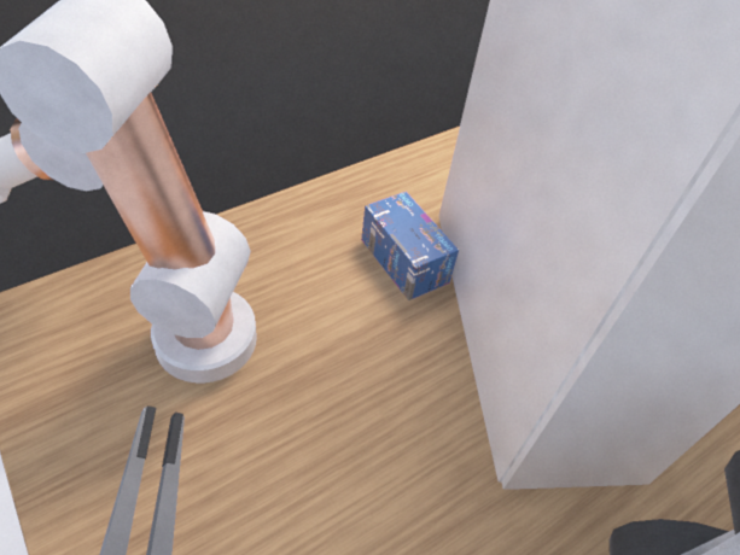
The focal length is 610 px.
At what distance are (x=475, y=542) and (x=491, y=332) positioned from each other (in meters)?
0.213

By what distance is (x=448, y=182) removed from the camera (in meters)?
0.848

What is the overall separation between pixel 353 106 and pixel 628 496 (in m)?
0.889

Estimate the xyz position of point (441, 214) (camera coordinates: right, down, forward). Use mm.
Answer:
(104, -93, 892)

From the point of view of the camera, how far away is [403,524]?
0.612 m

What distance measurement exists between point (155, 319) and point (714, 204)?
1.664 ft

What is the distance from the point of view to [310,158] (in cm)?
128.1

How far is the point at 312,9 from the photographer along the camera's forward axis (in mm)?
1034

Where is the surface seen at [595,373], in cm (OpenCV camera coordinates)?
(17.2, 7.3, 47.0)

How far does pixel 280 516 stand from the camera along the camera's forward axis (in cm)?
60.4

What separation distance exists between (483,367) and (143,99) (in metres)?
0.453

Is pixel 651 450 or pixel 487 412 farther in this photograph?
pixel 487 412

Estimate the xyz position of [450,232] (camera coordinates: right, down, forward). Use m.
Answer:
(0.111, -0.062, 0.837)

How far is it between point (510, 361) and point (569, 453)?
3.93 inches

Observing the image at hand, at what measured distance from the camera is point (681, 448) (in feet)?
1.949

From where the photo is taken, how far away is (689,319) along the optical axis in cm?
42.2

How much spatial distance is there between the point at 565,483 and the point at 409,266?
11.79 inches

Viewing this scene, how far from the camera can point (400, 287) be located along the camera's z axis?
80.5 cm

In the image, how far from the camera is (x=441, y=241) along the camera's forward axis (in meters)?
0.778
